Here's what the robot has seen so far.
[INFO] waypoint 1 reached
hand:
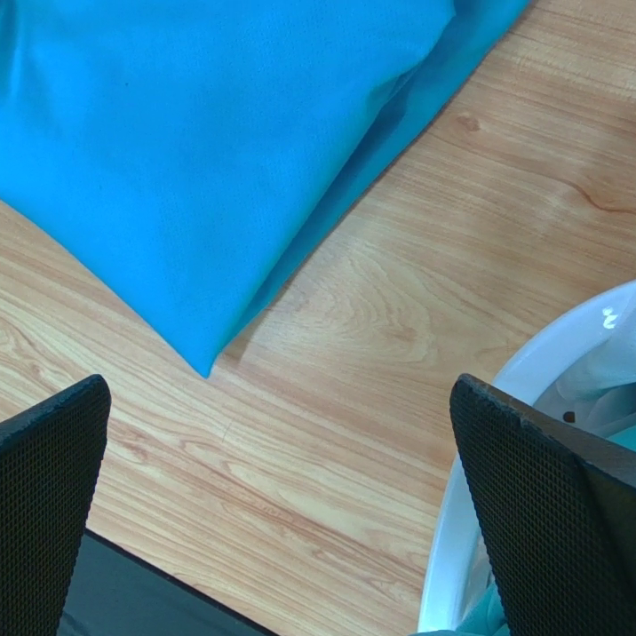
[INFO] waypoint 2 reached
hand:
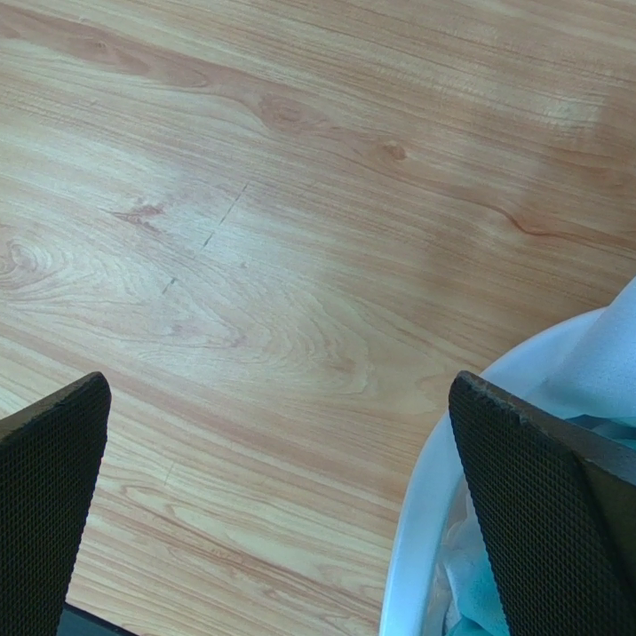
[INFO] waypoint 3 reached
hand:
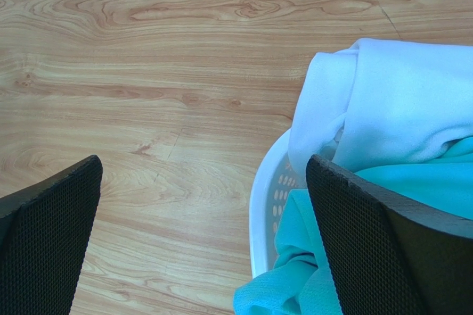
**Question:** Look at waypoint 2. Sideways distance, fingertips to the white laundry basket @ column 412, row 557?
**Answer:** Right by 37 millimetres

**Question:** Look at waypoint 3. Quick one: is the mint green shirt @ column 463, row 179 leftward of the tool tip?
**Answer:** Nope

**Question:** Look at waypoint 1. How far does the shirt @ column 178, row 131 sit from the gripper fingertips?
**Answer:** 154 millimetres

